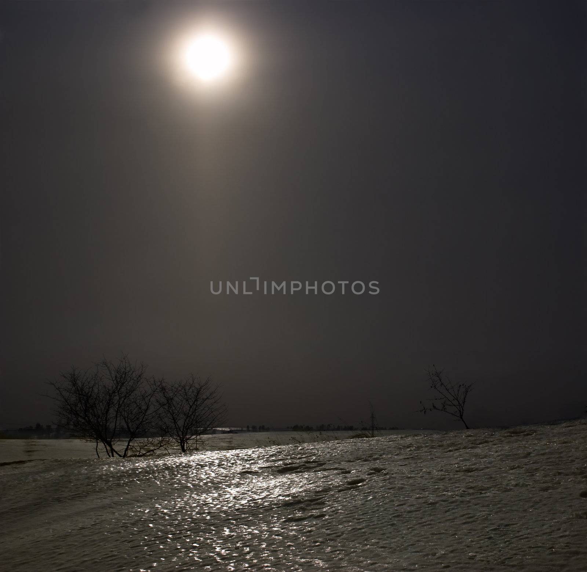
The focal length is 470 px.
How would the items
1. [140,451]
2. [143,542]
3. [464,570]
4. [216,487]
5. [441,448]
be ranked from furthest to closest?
1. [140,451]
2. [441,448]
3. [216,487]
4. [143,542]
5. [464,570]

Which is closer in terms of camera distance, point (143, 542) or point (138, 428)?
point (143, 542)

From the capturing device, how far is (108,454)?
41.4 feet

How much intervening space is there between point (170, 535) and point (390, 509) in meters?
1.20

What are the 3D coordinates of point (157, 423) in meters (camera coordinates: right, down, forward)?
(-4.10, 4.16, 14.03)

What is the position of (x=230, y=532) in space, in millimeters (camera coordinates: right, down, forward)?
(-330, 1292, 2443)

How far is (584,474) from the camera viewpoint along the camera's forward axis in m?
2.78

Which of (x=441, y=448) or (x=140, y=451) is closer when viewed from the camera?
(x=441, y=448)

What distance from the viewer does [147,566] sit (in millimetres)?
2117

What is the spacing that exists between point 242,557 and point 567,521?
150cm

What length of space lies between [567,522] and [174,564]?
70.9 inches

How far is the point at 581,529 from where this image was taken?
2.04 meters

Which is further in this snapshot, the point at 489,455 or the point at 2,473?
the point at 2,473

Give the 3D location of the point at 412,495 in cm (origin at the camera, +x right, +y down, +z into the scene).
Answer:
(70, 124, 276)

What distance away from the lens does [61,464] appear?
16.7 feet

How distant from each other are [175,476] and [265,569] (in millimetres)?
2028

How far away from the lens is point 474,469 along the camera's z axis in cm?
317

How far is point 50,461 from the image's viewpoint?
220 inches

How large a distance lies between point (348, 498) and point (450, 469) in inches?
34.3

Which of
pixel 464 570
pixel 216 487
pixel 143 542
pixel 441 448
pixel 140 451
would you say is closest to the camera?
pixel 464 570

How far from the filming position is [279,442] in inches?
416

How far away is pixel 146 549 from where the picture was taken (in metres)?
2.32

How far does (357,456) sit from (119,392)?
451 inches
